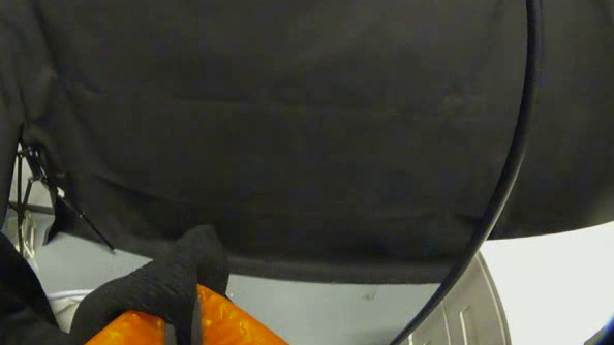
1. The spot at pixel (140, 75) is how far from the camera (centimetres)? Leave out the unit.
71.4
2. Find which of the spot at pixel (359, 246) and the spot at pixel (457, 124) lies farther from the camera.
spot at pixel (359, 246)
3. What's the camera depth reading for the spot at pixel (364, 226) (centimetres)? Leave out the unit.
105.4
4. does the spot at pixel (236, 295) sit further than 60 cm away from the lens
Answer yes or no.
Yes.
5. Taking 84 cm as the threshold, is the spot at pixel (418, 241) beyond it from the camera? Answer yes or no.
Yes.
6. In the actual world, the spot at pixel (236, 295) is how far from the spot at pixel (418, 241) (centimetres)? Leave out the unit.
66.0
7. How far does the spot at pixel (140, 75) sit from the spot at pixel (47, 246) (centimetres)? Leave out the unit.
92.0
